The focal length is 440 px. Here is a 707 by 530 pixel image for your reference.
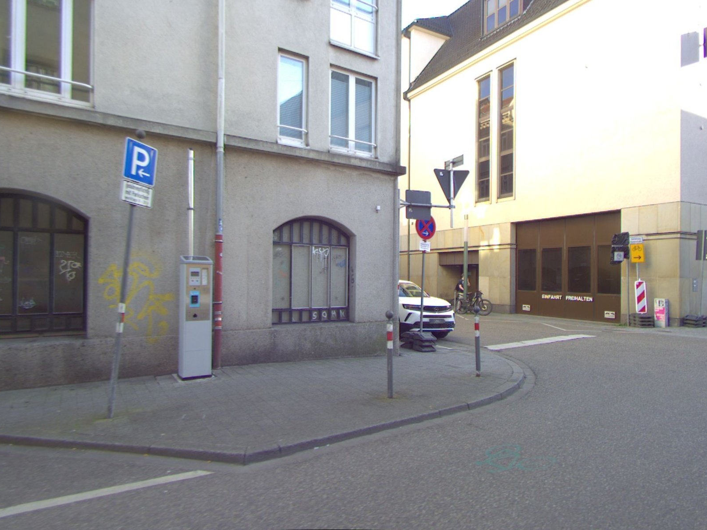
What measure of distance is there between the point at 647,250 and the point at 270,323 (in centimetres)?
1431

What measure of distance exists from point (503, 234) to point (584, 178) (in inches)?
170

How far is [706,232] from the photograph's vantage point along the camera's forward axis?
624 inches

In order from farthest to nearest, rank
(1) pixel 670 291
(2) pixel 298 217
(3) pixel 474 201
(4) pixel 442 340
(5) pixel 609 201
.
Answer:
(3) pixel 474 201 > (5) pixel 609 201 > (1) pixel 670 291 > (4) pixel 442 340 > (2) pixel 298 217

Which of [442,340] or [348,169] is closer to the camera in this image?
[348,169]

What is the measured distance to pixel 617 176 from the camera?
54.0ft

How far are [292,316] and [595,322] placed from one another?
11.4 meters

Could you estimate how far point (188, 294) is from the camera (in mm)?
6008

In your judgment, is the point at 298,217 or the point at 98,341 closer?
the point at 98,341

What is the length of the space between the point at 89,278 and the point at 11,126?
6.79ft

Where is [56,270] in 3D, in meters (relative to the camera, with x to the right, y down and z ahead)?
(-4.18, 0.08, 5.92)

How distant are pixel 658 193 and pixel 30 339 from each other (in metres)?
17.8

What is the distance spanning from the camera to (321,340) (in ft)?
25.8

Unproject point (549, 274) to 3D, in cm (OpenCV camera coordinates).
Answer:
(988, 44, 2249)

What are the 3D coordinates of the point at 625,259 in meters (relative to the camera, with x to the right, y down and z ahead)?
(10.62, -0.22, 17.54)

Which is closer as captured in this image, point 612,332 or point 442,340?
point 442,340

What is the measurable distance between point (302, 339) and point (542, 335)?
22.3ft

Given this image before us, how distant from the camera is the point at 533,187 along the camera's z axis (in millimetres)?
19509

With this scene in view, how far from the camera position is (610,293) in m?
16.3

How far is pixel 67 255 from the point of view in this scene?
603 centimetres

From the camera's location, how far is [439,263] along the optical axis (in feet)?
82.1

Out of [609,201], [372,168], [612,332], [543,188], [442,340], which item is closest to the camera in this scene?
[372,168]

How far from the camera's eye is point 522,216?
19989 mm
